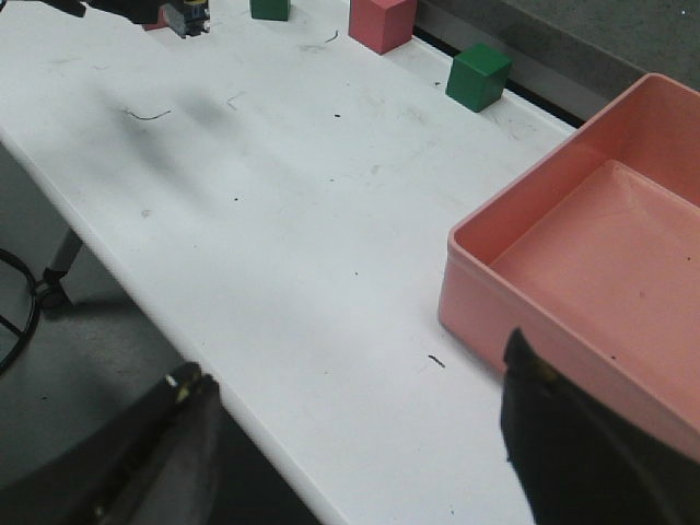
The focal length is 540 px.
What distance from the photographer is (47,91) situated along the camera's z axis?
0.59 m

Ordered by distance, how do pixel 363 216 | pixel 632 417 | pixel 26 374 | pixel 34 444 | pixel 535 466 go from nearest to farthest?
pixel 535 466 → pixel 632 417 → pixel 363 216 → pixel 34 444 → pixel 26 374

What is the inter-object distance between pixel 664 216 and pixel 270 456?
0.43 meters

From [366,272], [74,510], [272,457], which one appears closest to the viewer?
[74,510]

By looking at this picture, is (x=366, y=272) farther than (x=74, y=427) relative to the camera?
No

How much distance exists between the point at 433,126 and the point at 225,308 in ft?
1.03

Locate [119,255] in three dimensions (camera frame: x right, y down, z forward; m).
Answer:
(-0.195, 0.005, 0.466)

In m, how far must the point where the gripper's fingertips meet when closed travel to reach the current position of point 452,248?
0.26

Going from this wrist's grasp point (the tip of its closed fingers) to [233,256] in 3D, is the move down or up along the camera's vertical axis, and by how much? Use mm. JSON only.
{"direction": "up", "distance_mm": 26}

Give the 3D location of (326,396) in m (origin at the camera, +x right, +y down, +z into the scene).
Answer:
(-0.015, 0.109, 0.401)

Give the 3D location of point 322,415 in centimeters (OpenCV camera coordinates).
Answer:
(-1.8, 12.0, 39.2)

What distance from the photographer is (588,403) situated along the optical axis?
0.293 feet

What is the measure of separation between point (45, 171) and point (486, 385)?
44.7cm

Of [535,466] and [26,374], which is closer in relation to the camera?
[535,466]

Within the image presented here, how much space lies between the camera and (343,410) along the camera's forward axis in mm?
396

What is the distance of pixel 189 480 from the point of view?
9.9cm

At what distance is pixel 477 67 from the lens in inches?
23.19

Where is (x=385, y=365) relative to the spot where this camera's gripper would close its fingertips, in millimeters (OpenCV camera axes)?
(27, 59, 303)

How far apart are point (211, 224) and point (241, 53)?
0.904 feet

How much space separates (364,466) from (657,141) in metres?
0.42

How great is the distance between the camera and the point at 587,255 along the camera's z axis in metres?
0.49

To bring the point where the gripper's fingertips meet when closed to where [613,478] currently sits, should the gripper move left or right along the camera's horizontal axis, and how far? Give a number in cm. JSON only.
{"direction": "right", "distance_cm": 3.1}

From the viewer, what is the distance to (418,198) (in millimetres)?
533

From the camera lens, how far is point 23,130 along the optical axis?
0.55 meters

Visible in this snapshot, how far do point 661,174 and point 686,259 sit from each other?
100mm

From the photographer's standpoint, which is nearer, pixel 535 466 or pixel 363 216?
pixel 535 466

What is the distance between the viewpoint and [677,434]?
30.8 cm
